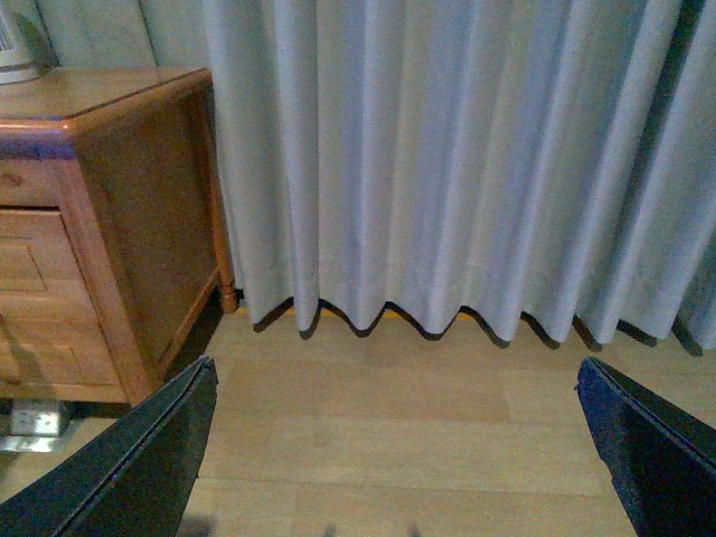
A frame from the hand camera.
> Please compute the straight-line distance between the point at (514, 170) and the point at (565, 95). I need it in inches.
6.4
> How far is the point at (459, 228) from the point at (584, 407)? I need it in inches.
28.5
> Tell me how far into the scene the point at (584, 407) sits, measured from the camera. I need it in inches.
4.0
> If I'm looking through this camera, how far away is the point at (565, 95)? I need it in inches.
25.9
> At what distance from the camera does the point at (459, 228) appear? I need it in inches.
31.6
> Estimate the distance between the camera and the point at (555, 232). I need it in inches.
33.4
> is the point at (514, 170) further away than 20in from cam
yep
